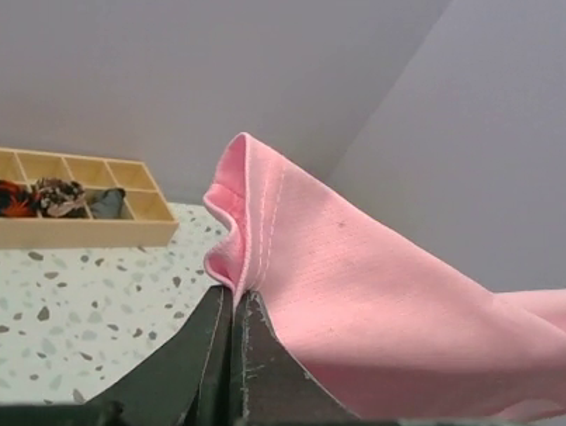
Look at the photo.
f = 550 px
Could you work out the distance between the point at (309, 308) and the point at (280, 38)?
1) 1506 millimetres
2) 832 millimetres
Answer: 2
If you stretched a string from the point at (204, 310) straight to the point at (441, 148), how long would it be?
1) 622 millimetres
2) 999 millimetres
Answer: 2
closer to camera: the point at (534, 409) or the point at (441, 148)?
1) the point at (441, 148)
2) the point at (534, 409)
Answer: 2
Is it the case that the point at (280, 38) lies farther from the camera than the point at (309, 308)?
1) No
2) Yes
Answer: 2
